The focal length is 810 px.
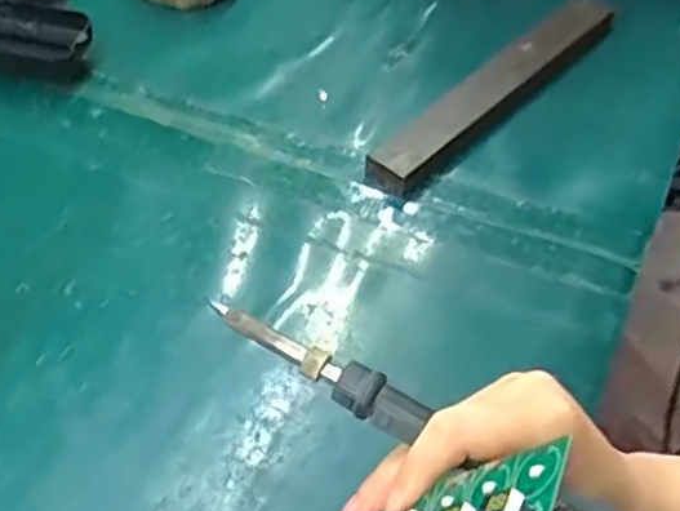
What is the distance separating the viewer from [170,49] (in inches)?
22.63

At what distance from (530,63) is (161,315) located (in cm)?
29.1

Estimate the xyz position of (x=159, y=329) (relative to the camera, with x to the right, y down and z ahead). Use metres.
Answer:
(-0.096, 0.039, 0.423)

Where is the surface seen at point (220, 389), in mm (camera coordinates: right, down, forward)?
(-60, 67, 401)

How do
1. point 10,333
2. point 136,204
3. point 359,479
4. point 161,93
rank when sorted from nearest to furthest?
point 359,479, point 10,333, point 136,204, point 161,93

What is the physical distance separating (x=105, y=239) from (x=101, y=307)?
1.91 inches

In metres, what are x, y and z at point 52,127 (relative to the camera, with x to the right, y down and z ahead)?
(-0.187, -0.084, 0.519)

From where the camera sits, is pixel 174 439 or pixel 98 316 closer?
pixel 174 439

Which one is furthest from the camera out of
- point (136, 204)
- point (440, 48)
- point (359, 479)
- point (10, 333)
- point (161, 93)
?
point (440, 48)

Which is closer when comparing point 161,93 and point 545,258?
point 545,258

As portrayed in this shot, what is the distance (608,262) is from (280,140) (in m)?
0.206

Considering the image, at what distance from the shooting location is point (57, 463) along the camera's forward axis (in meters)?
0.367

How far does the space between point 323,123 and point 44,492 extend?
0.286 metres

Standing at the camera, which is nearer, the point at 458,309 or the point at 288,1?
the point at 458,309

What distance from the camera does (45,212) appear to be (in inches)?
18.84

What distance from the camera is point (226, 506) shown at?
0.361 meters

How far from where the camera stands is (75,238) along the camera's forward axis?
18.21 inches

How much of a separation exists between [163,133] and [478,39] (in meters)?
0.242

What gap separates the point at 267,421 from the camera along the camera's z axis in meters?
0.390

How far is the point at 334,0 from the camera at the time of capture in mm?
607

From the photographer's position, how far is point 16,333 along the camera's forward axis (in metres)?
0.422

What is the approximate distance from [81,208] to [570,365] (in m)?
0.288

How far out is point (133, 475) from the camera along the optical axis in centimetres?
36.7
